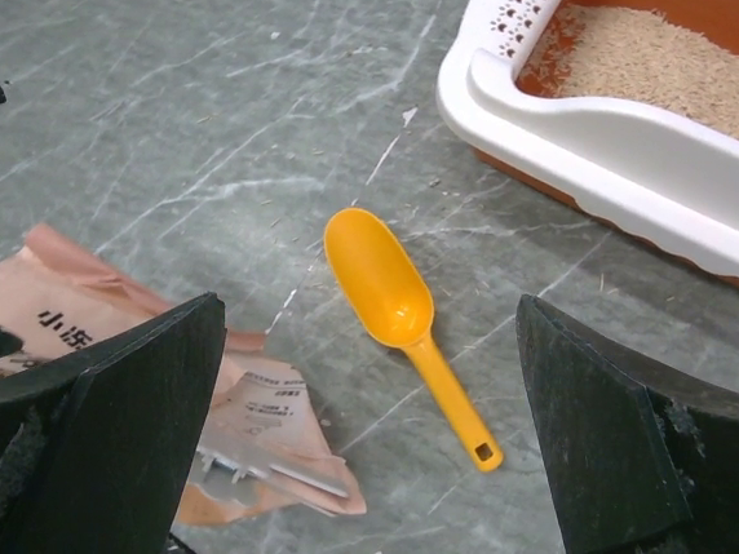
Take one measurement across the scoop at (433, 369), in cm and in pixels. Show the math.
Physical size ≈ 23.1 cm
Opposite edges: (338, 212), (493, 469)
Apparent size = √((493 − 338)² + (469 − 212)²) = 300 px
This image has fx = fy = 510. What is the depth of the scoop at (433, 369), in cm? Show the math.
Depth = focal length × physical size ÷ apparent size = 510 × 23.1 ÷ 300 = 39.3 cm
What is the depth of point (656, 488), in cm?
7.0
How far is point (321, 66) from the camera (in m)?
0.526
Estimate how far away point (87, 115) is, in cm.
52.6
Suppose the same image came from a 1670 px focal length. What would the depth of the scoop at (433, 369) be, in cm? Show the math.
Depth = focal length × physical size ÷ apparent size = 1670 × 23.1 ÷ 300 = 128.6 cm
